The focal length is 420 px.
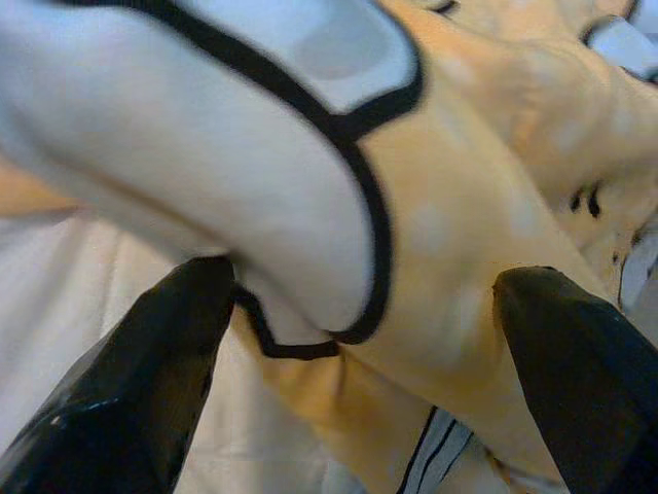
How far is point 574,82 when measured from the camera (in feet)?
0.46

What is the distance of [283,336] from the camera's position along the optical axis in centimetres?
11.5

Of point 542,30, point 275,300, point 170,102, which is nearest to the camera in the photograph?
point 170,102

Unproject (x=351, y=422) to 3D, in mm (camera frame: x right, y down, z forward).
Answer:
(5, 58, 140)

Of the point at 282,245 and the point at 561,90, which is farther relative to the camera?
the point at 561,90

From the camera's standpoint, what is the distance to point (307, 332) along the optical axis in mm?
114

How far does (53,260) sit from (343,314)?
4.15 inches

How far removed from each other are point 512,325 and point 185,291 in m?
0.07

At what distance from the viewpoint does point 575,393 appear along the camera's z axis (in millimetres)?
71

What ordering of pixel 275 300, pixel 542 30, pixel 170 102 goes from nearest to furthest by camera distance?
pixel 170 102 < pixel 275 300 < pixel 542 30

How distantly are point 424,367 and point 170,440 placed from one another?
62mm

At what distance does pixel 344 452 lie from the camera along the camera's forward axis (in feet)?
0.47

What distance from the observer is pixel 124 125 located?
65 millimetres

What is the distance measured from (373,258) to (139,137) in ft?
0.16

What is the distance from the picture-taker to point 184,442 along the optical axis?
0.07 meters

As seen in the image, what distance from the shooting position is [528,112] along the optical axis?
0.444 ft

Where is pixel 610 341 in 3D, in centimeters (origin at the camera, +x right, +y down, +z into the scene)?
(4.4, 1.5, 6.7)

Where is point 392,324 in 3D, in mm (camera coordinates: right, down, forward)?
(12, 17, 93)

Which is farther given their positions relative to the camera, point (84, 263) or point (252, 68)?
point (84, 263)

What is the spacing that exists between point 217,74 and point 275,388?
9.5 centimetres

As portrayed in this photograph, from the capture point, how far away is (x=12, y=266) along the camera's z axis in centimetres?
13.6

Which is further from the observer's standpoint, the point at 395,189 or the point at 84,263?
the point at 84,263
